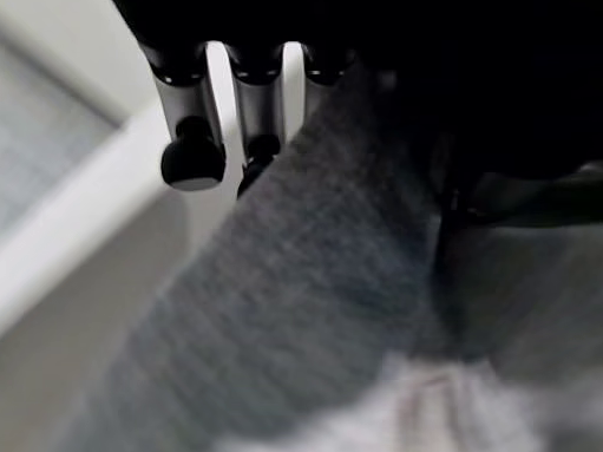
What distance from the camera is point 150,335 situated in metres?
0.060

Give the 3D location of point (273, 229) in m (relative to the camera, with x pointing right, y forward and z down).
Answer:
(-0.005, 0.065, 0.001)

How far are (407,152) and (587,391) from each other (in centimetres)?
5.6

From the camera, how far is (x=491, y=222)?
0.084 meters

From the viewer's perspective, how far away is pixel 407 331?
0.227 feet

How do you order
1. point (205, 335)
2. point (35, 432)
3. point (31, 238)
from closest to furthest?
point (205, 335) → point (31, 238) → point (35, 432)

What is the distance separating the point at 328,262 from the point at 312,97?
34 mm

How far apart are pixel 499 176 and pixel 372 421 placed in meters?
0.054

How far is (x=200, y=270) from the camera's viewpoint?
6.3cm

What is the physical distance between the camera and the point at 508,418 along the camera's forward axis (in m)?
0.070

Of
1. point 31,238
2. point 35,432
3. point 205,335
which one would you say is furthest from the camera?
point 35,432

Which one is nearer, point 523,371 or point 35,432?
point 523,371

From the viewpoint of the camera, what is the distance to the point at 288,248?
6.5 centimetres

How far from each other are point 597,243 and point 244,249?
0.074 metres

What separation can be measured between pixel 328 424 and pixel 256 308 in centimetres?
2.2

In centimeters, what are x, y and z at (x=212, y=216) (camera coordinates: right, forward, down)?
(-4.8, 20.4, -0.5)

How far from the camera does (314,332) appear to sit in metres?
0.063

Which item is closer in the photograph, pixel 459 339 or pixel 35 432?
pixel 459 339

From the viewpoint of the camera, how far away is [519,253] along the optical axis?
8.1cm

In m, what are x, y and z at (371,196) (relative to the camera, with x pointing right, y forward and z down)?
(0.013, 0.070, -0.006)

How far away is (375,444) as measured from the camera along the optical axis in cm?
6.2
